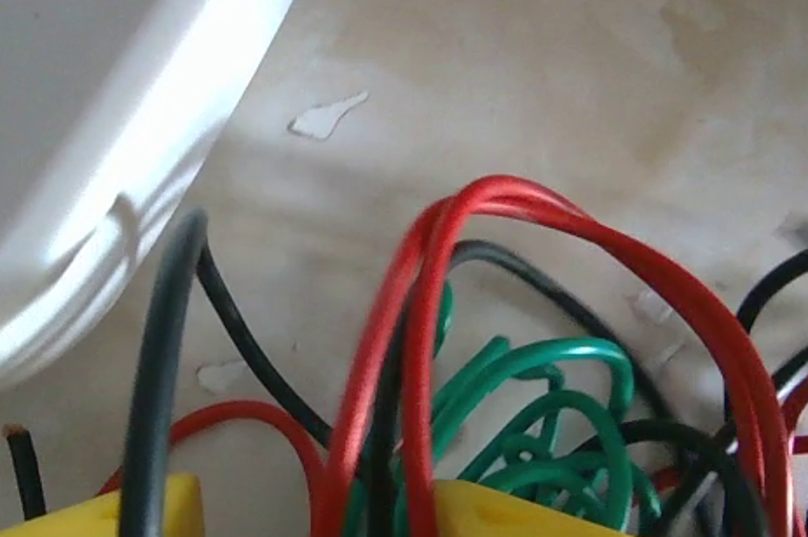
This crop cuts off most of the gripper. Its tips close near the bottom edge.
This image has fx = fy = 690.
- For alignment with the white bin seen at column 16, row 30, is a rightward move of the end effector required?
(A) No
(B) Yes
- A
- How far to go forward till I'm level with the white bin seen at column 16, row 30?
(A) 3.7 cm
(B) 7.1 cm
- B
